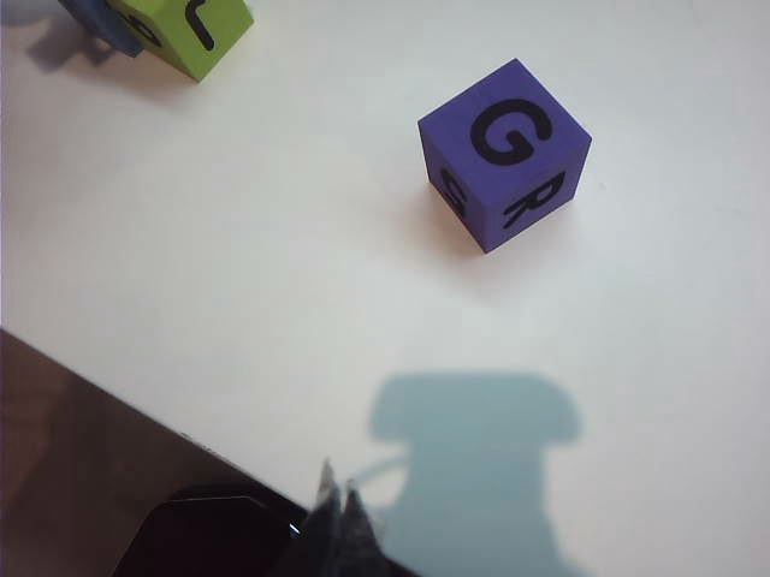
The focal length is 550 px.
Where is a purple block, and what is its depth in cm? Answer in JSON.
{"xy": [507, 150], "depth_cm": 21.7}
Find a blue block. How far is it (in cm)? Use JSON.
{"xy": [102, 18], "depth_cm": 30.5}
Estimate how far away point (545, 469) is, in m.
0.223
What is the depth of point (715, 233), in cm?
24.3
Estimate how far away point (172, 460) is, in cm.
100.8
